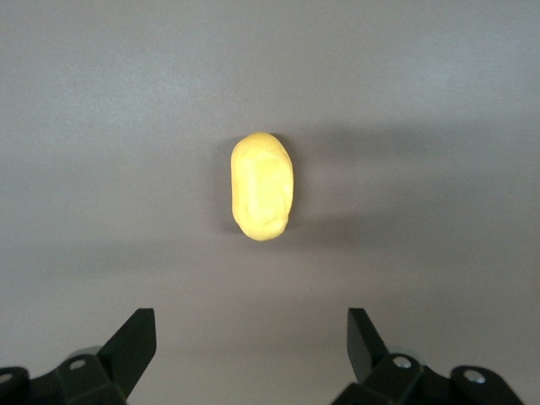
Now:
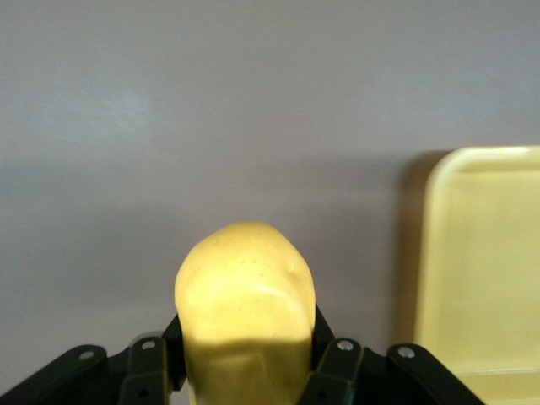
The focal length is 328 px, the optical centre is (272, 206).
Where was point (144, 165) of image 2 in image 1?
[359, 140]
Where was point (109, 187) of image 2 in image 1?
[325, 164]
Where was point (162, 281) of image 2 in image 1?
[369, 249]
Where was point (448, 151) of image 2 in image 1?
out of view
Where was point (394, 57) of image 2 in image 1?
out of view
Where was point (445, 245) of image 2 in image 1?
out of view
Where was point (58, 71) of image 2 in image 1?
[282, 55]
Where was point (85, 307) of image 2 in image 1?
[297, 278]
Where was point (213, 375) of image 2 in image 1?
moved
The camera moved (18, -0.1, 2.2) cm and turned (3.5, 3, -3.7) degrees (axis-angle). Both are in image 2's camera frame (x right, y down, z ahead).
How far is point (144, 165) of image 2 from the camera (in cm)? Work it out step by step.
Same point in image 1: (359, 140)
Lens distortion: small
With the camera's turn undone = (359, 140) rotated by (-3.5, -3, 3.7) degrees = (343, 166)
Parallax in x = 343 - 144 = 199 px
Pixels from centre = 343 - 272 = 71 px
Depth = (focal length * move right - pixels from centre * move ahead) / parallax = (328 * 18 - 71 * 2.2) / 199 = (5904 - 156.2) / 199 = 5747.8 / 199 = 28.9 cm
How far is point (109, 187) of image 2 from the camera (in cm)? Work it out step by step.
Same point in image 1: (325, 164)
Lens distortion: small
With the camera's turn undone = (325, 164) rotated by (-3.5, -3, 3.7) degrees = (309, 187)
Parallax in x = 309 - 109 = 200 px
Pixels from centre = 309 - 272 = 37 px
Depth = (focal length * move right - pixels from centre * move ahead) / parallax = (328 * 18 - 37 * 2.2) / 200 = (5904 - 81.4) / 200 = 5822.6 / 200 = 29.1 cm
